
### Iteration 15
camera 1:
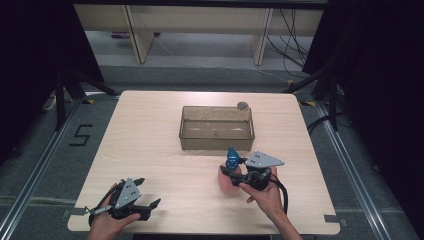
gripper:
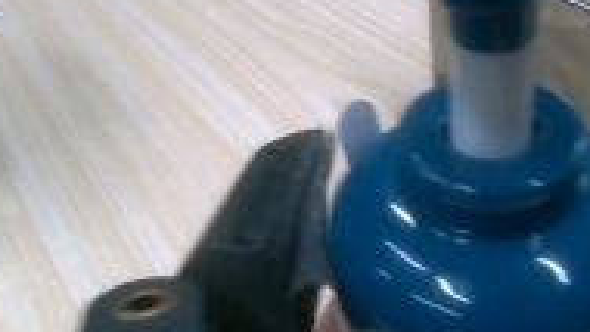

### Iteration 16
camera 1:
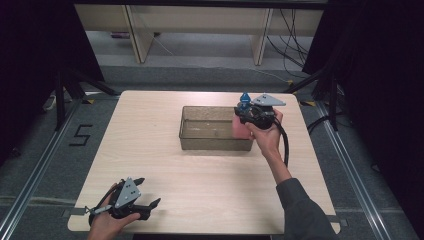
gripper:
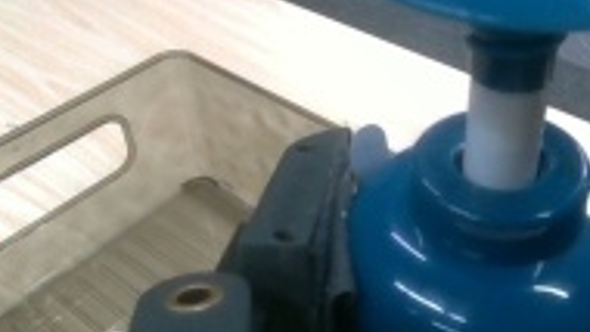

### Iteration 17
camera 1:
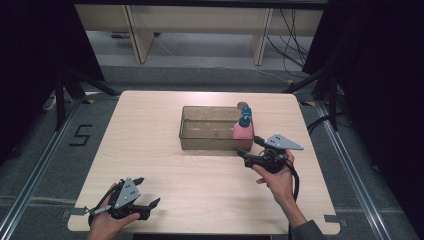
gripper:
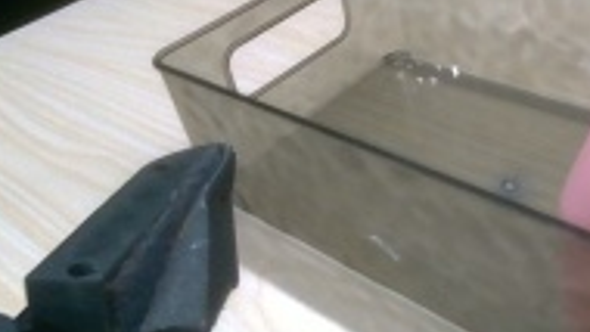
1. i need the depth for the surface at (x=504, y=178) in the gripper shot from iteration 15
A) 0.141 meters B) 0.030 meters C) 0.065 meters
C
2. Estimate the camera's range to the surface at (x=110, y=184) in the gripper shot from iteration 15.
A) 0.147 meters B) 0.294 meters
B
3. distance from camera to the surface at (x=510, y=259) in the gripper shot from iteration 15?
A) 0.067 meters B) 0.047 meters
A
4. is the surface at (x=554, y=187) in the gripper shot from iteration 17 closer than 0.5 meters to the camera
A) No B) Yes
B
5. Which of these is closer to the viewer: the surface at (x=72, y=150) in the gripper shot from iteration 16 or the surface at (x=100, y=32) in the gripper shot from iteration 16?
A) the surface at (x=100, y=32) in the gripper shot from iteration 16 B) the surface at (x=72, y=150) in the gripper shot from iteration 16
B
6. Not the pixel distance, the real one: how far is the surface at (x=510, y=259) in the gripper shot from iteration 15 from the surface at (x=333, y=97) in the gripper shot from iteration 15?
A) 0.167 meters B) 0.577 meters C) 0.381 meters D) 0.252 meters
D
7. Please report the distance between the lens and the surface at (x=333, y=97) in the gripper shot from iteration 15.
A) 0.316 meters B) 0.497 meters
A
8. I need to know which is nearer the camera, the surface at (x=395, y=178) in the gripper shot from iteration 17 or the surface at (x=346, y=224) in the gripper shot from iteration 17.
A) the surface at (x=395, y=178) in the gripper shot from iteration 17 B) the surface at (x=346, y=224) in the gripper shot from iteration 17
A
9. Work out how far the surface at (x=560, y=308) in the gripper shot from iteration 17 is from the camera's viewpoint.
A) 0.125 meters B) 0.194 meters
B
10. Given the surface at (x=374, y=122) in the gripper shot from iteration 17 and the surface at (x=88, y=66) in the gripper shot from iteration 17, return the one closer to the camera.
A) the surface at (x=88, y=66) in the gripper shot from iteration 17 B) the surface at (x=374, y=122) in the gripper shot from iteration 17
B
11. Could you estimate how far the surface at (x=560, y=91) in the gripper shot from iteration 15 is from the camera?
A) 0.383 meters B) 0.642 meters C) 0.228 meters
C
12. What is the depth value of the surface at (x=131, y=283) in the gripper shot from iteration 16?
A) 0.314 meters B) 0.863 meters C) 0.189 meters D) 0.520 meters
A
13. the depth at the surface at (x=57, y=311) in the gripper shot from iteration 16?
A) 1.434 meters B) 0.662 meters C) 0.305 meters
C
